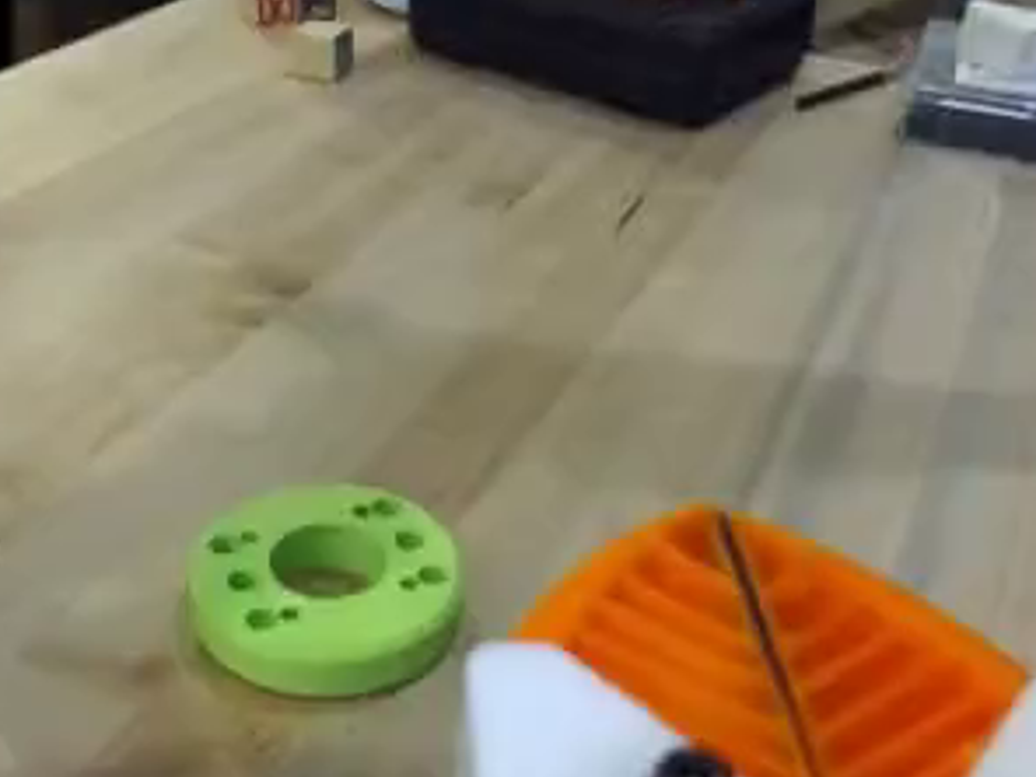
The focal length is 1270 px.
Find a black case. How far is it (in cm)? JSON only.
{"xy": [670, 50], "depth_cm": 76.8}
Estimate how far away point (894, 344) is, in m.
0.590
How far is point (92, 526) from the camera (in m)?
0.450
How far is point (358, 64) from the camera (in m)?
0.867
